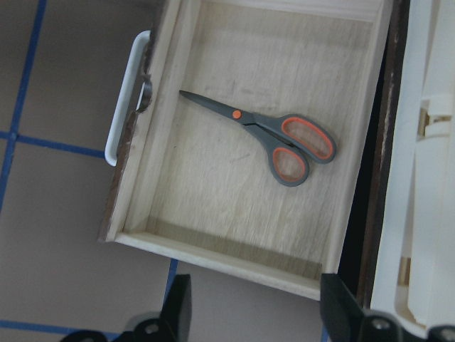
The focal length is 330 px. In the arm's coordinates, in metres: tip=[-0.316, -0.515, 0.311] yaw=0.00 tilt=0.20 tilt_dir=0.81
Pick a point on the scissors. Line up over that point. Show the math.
Scissors: at (291, 135)
Going straight down, the gripper lands at: (213, 229)
Gap right in the picture ≈ 0.087 m
Gap up in the picture ≈ 0.106 m
Picture right, in the arm's axes = (cos(yaw), sin(yaw)) = (cos(0.00), sin(0.00)) = (1.000, 0.000)
Picture up, in the arm's axes = (-sin(yaw), cos(yaw)) = (0.000, 1.000)
Move = gap right × picture right + gap up × picture up = 0.087 × (1.000, 0.000) + 0.106 × (0.000, 1.000) = (0.087, 0.106) m
Goal = tip + move = (-0.316, -0.515) + (0.087, 0.106) = (-0.229, -0.409) m
Length of the move = √(0.087² + 0.106²) = 0.137 m
Lined up to begin with (within 0.02 m)? 0.137 ≥ 0.02, so no
